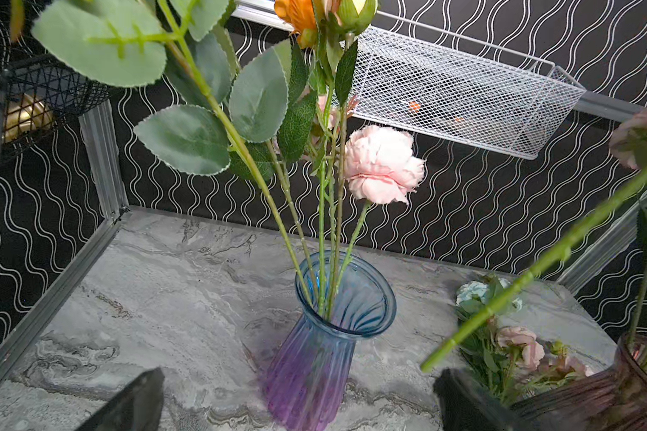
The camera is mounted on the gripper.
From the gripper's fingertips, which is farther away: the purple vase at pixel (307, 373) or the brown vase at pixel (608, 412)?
The brown vase
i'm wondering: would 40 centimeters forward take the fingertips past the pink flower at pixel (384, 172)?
Yes
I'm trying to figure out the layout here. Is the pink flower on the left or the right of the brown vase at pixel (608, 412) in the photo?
Left
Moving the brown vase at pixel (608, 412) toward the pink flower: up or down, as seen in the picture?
Up
